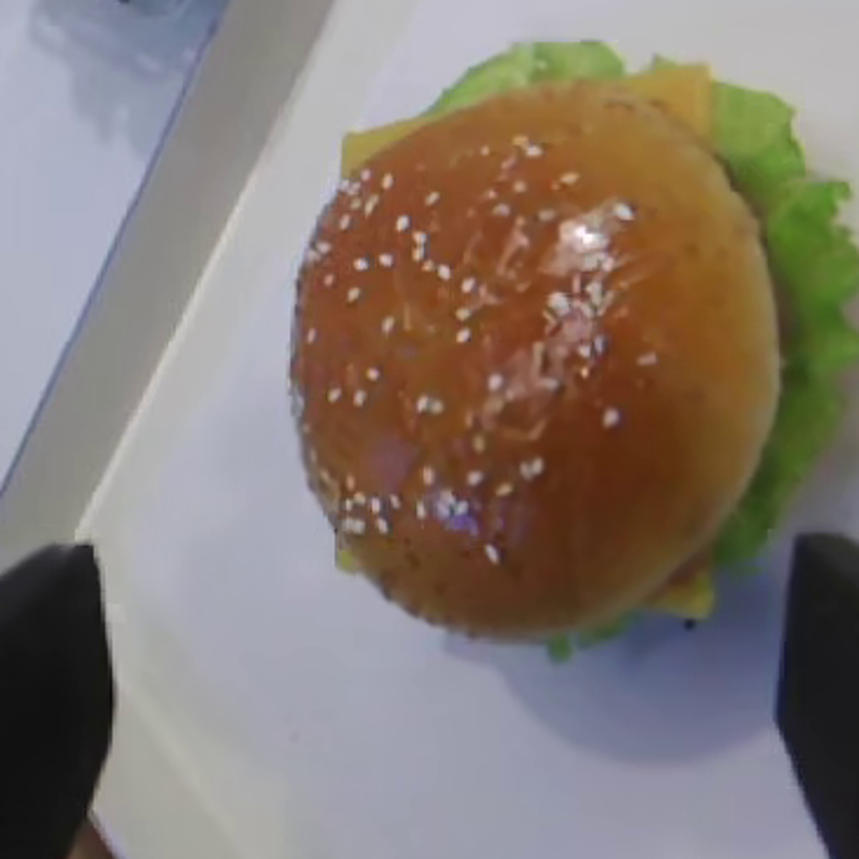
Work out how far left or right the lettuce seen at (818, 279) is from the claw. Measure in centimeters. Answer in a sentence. The side offset from the fingertips to the lettuce seen at (818, 279) works out to 6.6 centimeters right.
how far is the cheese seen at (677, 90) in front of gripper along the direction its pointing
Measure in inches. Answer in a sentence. The axial distance from the jaws to the cheese seen at (677, 90) is 3.7 inches.
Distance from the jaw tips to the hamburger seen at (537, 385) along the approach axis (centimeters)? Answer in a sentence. The remaining forward travel before the fingers are even with the hamburger seen at (537, 385) is 4.6 centimeters.
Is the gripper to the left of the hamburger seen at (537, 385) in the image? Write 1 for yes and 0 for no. 1
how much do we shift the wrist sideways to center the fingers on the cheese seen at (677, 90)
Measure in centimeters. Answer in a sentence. Lining my fingers up with the cheese seen at (677, 90) takes a sideways move of 4.1 centimeters right.
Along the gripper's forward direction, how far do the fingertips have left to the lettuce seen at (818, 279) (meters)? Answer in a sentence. For the fingertips to be even with the lettuce seen at (818, 279), the arm must advance 0.088 meters.
